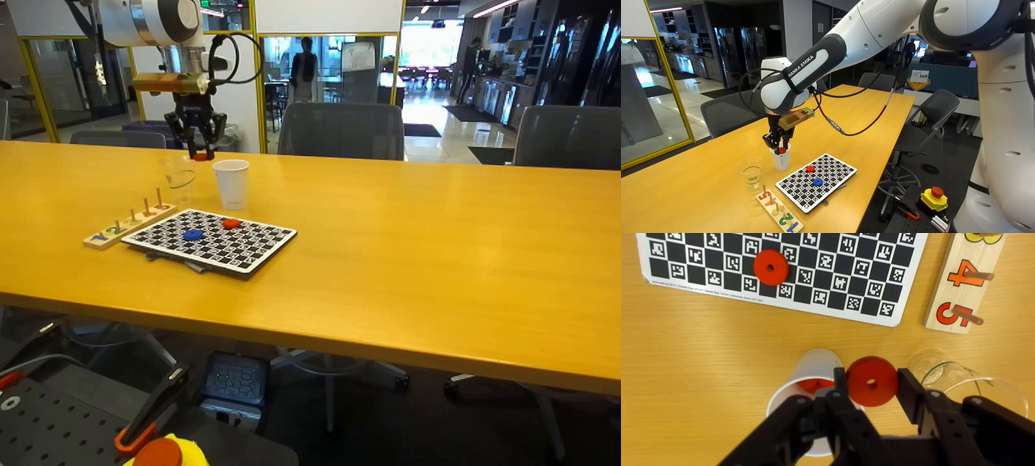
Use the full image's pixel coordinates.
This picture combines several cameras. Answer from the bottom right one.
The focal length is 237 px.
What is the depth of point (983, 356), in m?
0.309
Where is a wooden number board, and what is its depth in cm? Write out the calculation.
Location: (960, 296)
Opposite edges: (939, 272), (986, 287)
Span in pixels = √((986 − 939)² + (287 − 272)²) = 49 px
True span ≈ 5.7 cm
Distance = focal length × true span ÷ span in pixels = 237 × 5.7 ÷ 49 = 27.6 cm
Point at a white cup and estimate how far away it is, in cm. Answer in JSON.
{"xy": [821, 364], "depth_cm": 23.7}
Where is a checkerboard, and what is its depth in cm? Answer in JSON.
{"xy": [844, 294], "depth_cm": 27.3}
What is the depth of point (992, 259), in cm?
25.6
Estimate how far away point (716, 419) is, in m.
0.346
